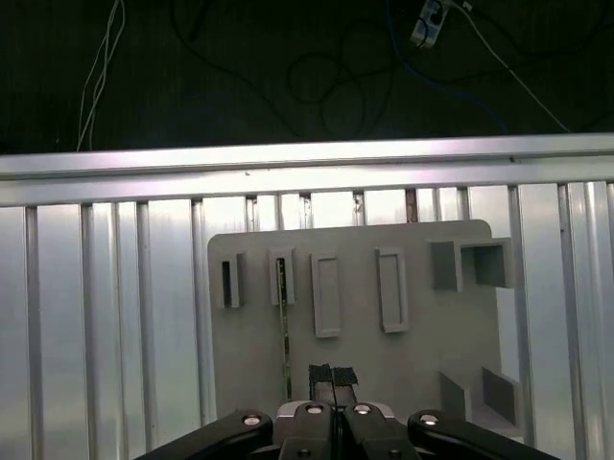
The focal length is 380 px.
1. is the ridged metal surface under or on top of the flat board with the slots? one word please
under
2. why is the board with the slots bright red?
it isn't red, the board is grey.
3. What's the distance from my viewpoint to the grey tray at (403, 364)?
Roughly 10.7 inches.
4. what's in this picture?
a robot gripper reaches over a grey board with raised slots and brackets, which sits on a ridged metal surface with some cables on the dark floor beyond.
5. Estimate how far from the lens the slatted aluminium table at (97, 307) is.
I'd estimate 10.8 inches.
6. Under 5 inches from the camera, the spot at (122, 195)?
No
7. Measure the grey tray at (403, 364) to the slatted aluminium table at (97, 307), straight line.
Looks like 8.9 inches.
